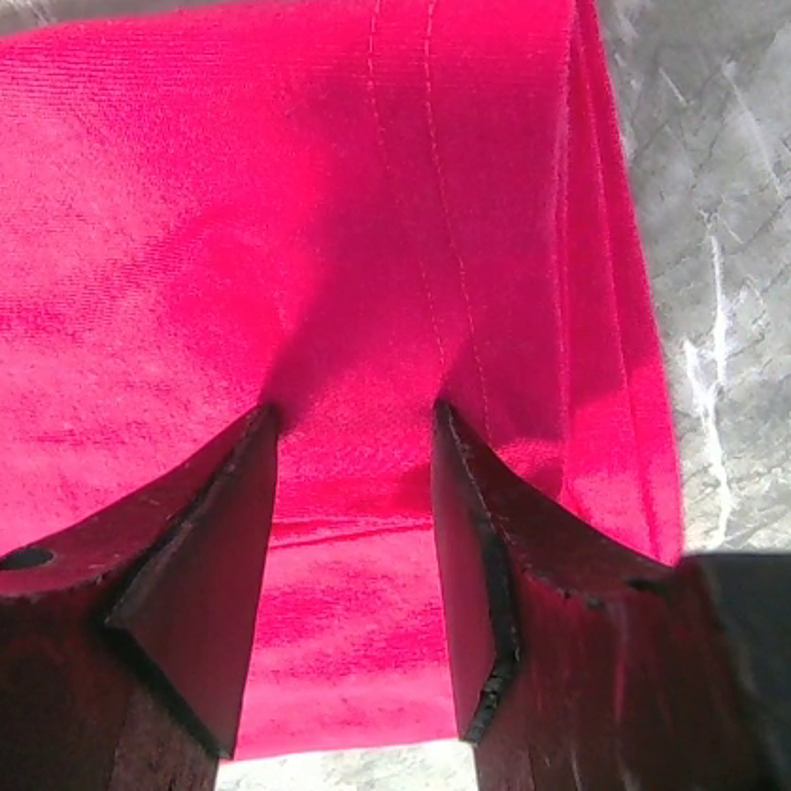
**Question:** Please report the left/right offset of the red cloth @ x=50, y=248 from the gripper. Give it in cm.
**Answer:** Close to 5.2 cm to the left.

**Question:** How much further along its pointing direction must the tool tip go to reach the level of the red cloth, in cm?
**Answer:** 1.3 cm more.

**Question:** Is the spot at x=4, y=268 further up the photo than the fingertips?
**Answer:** Yes.

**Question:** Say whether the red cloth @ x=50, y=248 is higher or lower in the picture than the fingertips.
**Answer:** The red cloth @ x=50, y=248 is higher in the picture.

